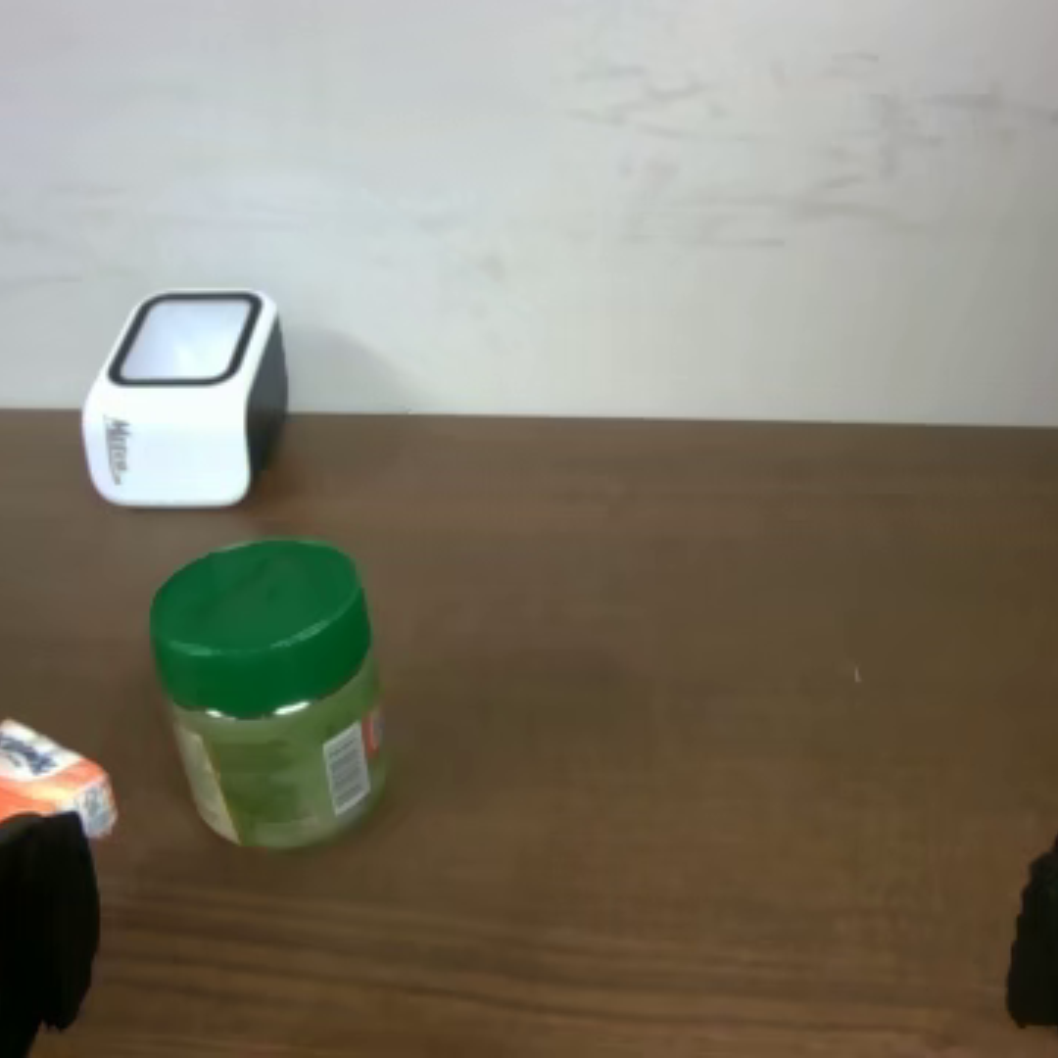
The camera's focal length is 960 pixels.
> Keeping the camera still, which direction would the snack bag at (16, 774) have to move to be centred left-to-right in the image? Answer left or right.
right
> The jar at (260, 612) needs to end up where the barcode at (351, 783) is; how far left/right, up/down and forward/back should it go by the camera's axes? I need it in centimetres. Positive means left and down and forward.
-2.3, 5.8, 2.2
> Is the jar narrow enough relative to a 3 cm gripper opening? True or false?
false
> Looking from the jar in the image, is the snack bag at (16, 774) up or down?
down
